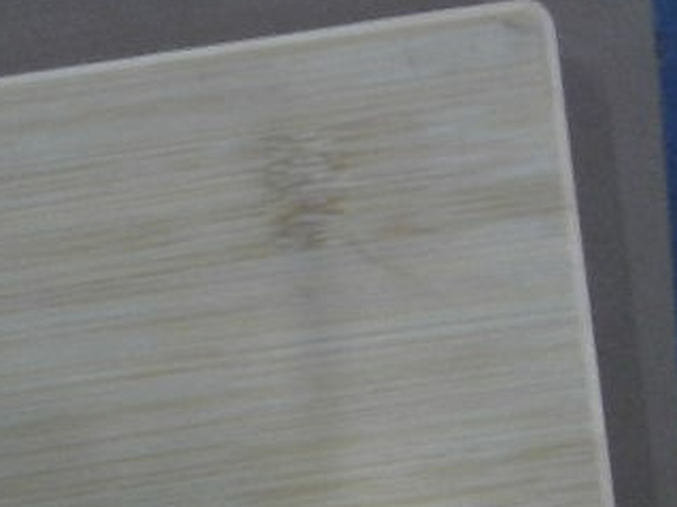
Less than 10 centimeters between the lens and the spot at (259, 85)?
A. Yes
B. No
B
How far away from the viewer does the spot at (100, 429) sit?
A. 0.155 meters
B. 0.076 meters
A
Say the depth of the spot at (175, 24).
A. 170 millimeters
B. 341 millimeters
A
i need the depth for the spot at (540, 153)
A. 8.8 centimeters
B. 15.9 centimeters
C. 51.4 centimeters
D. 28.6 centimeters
B
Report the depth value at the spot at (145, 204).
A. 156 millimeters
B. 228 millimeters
A
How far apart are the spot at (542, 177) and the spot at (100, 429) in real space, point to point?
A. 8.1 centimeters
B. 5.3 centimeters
A
